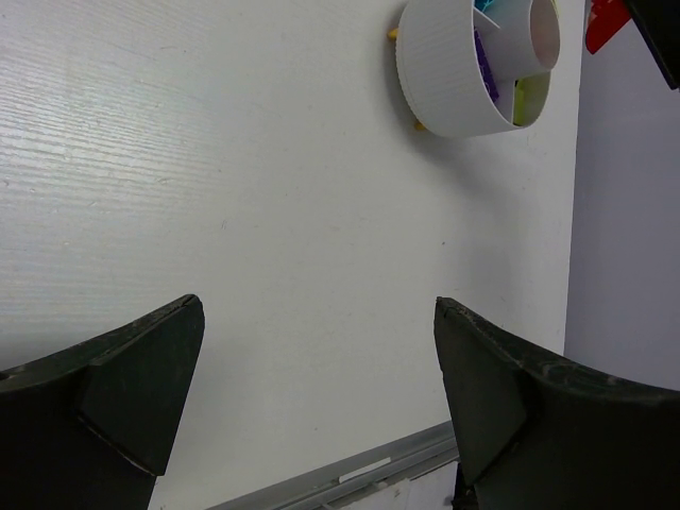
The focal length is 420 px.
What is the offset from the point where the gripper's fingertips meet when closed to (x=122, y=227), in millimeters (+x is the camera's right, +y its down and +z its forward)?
(-120, -35, 99)

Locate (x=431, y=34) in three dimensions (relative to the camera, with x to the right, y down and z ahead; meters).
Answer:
(0.082, -0.184, 0.340)

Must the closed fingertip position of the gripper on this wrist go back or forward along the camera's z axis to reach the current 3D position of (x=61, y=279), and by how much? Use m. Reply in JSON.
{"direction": "forward", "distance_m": 0.080}

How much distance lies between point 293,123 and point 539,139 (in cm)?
45.1

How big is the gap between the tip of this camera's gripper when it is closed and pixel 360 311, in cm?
23.9

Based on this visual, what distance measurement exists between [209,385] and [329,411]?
4.79 inches

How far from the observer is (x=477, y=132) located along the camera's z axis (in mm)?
385

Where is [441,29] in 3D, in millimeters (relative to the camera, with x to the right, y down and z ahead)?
(88, -185, 333)

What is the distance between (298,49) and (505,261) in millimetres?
390

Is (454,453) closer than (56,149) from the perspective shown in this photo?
No

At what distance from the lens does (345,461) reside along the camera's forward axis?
38.3cm

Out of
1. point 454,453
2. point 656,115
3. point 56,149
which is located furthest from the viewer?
point 656,115

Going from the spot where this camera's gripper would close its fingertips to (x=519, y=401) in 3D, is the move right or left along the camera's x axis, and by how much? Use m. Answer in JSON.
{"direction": "right", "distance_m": 0.042}

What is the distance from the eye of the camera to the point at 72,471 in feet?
0.250

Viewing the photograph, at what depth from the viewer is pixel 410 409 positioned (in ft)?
1.446

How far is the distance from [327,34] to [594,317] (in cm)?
67.5

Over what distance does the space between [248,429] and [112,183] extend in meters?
0.197

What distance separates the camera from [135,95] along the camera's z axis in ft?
0.819

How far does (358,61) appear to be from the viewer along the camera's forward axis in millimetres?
368

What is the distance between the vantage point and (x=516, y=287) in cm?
58.7

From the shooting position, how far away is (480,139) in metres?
0.506

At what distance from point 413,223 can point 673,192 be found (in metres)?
0.523

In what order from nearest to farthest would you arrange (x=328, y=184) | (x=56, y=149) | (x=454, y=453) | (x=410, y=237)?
(x=56, y=149), (x=328, y=184), (x=410, y=237), (x=454, y=453)

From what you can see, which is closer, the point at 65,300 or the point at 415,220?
the point at 65,300

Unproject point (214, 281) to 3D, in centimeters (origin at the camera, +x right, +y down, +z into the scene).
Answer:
(-8.2, 1.5, 28.9)

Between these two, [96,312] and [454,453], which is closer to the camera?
[96,312]

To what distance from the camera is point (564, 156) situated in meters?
0.680
